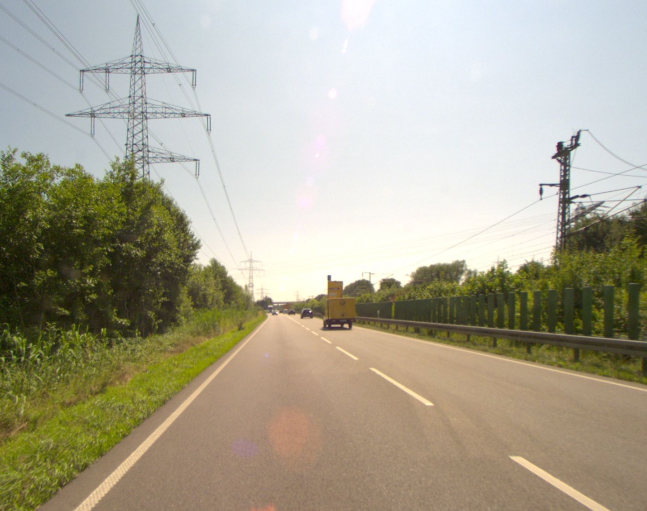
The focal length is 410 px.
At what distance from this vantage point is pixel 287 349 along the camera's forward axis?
1667cm

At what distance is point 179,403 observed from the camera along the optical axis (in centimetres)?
706

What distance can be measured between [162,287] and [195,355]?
8.70 metres

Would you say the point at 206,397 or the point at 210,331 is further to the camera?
the point at 210,331

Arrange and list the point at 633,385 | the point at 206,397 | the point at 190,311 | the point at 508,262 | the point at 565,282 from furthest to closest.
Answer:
the point at 190,311
the point at 508,262
the point at 565,282
the point at 633,385
the point at 206,397

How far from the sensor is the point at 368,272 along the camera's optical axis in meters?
77.9

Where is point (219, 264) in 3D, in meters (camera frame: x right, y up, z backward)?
(-13.23, -1.22, -50.83)

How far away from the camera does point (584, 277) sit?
16.8m

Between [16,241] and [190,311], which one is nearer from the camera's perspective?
[16,241]

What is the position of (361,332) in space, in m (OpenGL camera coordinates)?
(2.32, -5.03, -26.54)

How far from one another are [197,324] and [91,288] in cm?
1328

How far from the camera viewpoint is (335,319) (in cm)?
2812

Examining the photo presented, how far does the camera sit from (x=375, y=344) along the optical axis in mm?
18451

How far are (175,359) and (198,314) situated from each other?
545 inches

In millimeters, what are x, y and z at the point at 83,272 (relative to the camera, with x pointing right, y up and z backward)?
(-7340, -496, -11850)

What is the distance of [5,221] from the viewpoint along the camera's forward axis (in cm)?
1020

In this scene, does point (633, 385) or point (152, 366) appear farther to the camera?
point (152, 366)

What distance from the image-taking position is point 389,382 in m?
9.00

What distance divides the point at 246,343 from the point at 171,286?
23.0 feet

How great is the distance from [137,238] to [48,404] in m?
10.3

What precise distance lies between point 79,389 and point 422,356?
10.2m

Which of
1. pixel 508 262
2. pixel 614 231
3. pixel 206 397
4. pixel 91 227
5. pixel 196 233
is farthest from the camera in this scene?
pixel 614 231

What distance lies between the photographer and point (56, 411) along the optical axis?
20.9ft
